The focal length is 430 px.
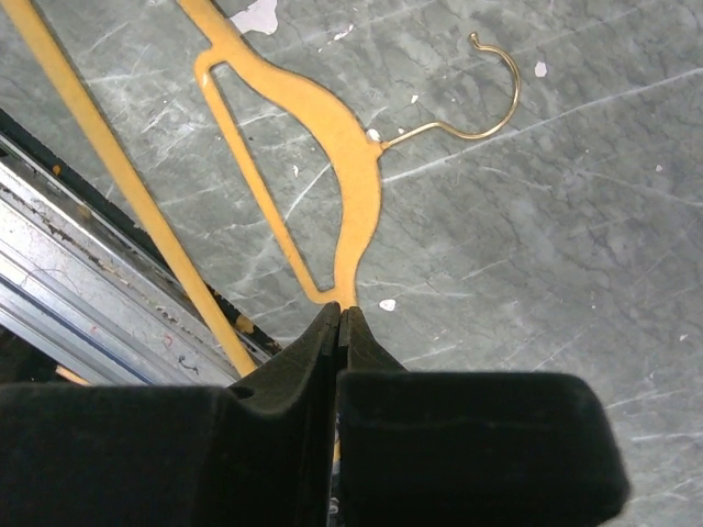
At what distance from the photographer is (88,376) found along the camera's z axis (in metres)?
0.28

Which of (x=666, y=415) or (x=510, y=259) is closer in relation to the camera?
(x=510, y=259)

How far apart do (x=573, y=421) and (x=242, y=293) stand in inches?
10.00

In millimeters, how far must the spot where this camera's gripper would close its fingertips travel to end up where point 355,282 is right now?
123

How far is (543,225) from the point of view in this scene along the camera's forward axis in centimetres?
26.5

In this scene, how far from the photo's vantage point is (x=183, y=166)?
0.24 metres

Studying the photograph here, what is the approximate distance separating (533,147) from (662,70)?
7.8 cm

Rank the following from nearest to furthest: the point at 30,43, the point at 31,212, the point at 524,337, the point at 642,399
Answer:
the point at 30,43, the point at 31,212, the point at 524,337, the point at 642,399

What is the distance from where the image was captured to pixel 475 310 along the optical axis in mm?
287

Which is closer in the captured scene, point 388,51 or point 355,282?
point 388,51

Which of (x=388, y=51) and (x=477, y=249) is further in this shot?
(x=477, y=249)

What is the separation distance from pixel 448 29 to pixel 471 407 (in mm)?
228

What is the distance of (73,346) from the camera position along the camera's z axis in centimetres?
27.5

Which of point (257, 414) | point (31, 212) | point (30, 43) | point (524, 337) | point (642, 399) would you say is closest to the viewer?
point (257, 414)

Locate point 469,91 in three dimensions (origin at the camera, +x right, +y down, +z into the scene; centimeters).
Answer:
(5.9, -9.0, 23.0)

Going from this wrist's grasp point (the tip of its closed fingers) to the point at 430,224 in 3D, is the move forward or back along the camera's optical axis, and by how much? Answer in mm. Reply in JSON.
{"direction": "forward", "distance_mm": 110}

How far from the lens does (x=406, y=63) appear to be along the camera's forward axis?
0.22 m

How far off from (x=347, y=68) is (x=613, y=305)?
0.23 metres

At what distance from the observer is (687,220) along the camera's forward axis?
0.27 m

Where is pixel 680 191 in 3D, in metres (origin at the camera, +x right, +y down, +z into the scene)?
(0.197, -0.042, 0.262)

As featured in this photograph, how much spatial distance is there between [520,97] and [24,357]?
342 mm

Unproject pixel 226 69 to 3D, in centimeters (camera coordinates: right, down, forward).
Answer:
(-6.7, -9.7, 21.8)

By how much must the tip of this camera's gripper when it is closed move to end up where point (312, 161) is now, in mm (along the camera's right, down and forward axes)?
(-23, -72, 90)

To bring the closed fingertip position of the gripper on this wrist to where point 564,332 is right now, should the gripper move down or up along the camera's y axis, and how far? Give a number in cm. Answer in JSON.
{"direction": "down", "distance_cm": 3.3}

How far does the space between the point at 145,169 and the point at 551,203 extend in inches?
9.26

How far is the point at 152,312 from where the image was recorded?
10.73 inches

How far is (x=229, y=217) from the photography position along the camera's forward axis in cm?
25.0
